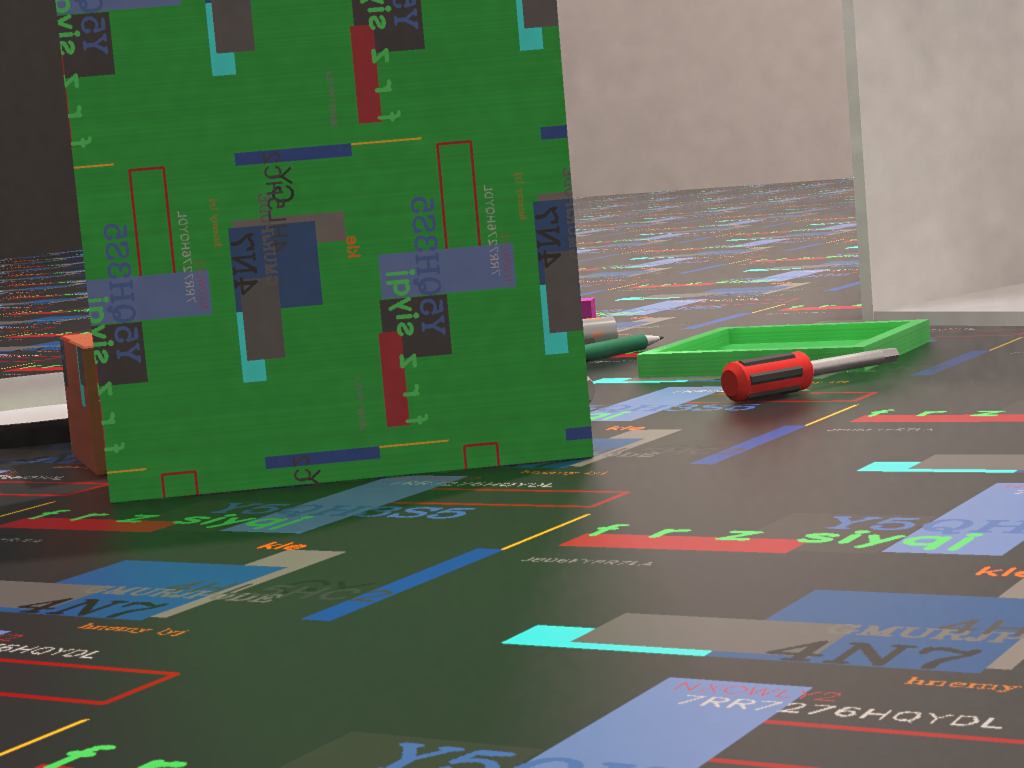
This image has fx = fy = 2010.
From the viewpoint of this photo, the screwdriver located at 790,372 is 91.3 cm away.
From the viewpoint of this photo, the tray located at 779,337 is 112.3 cm away.
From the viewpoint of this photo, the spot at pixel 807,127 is 456.1 cm away.
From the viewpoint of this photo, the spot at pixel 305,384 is 77.2 cm away.
